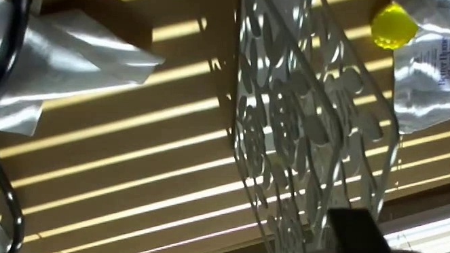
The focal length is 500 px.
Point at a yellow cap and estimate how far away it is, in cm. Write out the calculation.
Position in the image: (393, 25)
Edge pixels: (375, 43), (407, 14)
Size in pixels = √((407 − 375)² + (43 − 14)²) = 43 px
Physical size ≈ 2.8 cm
Depth = focal length × physical size / size in pixels = 500 × 2.8 / 43 = 32.6 cm
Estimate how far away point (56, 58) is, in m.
0.293
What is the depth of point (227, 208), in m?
0.450
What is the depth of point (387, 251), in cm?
13.5
